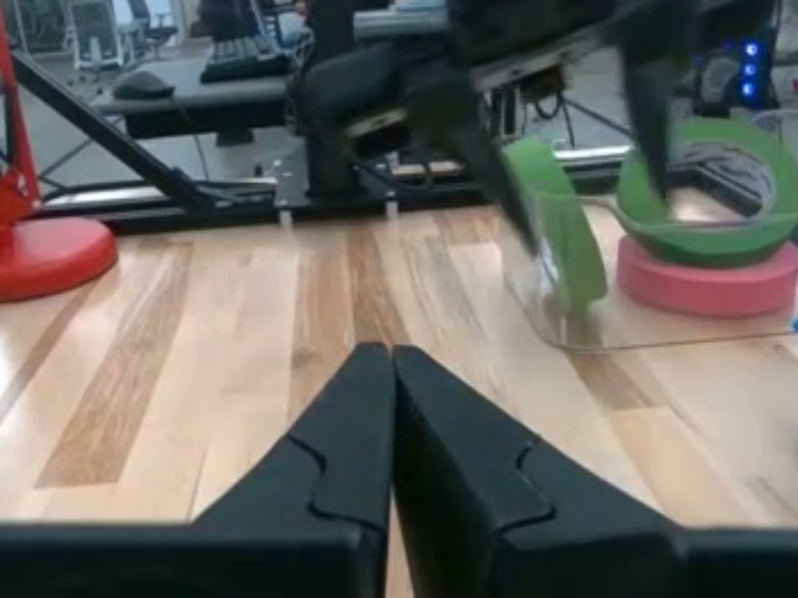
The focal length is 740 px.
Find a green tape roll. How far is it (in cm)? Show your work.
Position in the image: (571, 245)
Opposite edges: (529, 138), (588, 301)
Size in pixels = sqrt((588 - 529)**2 + (301 - 138)**2) = 173 px
Actual size ~ 11.1 cm
Distance from the camera = focal length * actual size / size in pixels = 740 * 11.1 / 173 = 47.5 cm
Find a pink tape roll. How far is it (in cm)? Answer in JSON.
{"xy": [742, 291], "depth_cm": 48.3}
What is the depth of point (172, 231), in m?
0.77
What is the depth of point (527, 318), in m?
0.52
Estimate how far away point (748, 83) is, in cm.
359.8
